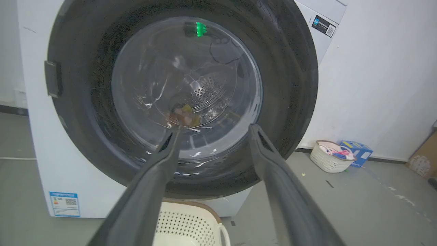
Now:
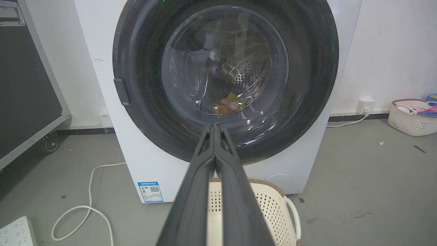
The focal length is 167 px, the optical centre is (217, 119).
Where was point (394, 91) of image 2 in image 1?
[320, 132]
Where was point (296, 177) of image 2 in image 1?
[232, 201]
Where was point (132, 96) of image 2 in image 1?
[66, 88]
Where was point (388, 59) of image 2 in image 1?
[321, 106]
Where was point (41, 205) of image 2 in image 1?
out of view
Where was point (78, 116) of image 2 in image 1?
out of view
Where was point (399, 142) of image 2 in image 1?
[317, 175]
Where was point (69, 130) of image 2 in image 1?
out of view
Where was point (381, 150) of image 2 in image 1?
[303, 180]
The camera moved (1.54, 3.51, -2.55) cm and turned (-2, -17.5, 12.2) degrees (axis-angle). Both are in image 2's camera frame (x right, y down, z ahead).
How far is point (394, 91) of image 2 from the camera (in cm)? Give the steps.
In image 1: (320, 132)
Lens distortion: too large to triangulate
Depth ~ 103.0 cm
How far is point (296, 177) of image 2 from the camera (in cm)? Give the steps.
In image 1: (232, 201)
Lens distortion: small
Without the rotation = (232, 201) rotated by (2, 17.5, -12.2) degrees = (304, 190)
Shift in y = 190 - 177 = 13 px
Pixels from centre = 190 - 119 = 71 px
Depth = (focal length * move down - pixels from centre * move ahead) / shift = (167 * 3.51 - 71 * (-2.55)) / 13 = (586.17 - (-181.05)) / 13 = 767.22 / 13 = 59.0 cm
